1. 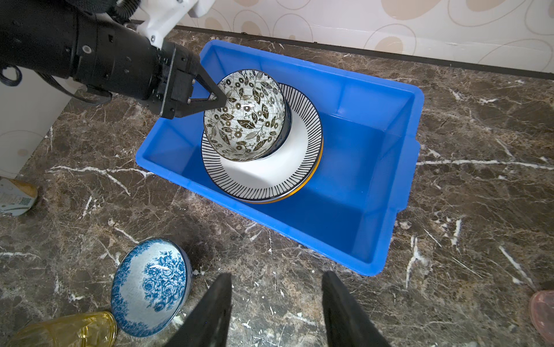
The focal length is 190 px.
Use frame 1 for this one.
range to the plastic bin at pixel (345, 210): 31.7 cm
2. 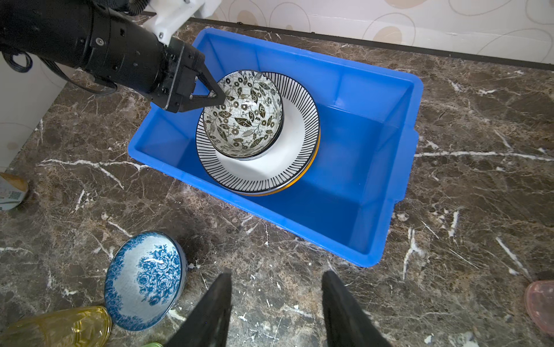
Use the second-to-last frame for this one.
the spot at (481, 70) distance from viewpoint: 37.1 cm
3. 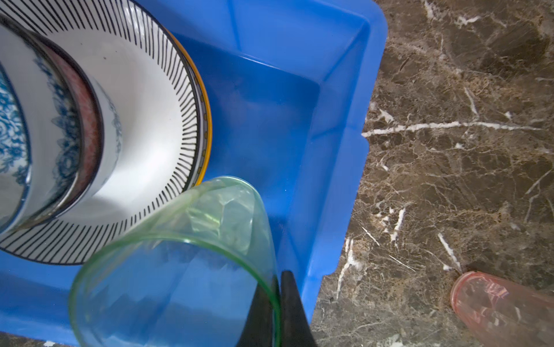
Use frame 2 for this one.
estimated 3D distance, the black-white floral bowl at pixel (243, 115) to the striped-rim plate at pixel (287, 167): 10.6 cm
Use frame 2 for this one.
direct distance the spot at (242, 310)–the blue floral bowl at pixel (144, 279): 16.5 cm
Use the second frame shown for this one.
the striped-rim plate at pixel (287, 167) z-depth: 30.3 cm
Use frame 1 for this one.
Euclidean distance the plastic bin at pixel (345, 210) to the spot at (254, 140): 18.0 cm
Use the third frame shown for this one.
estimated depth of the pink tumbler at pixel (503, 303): 19.4 cm
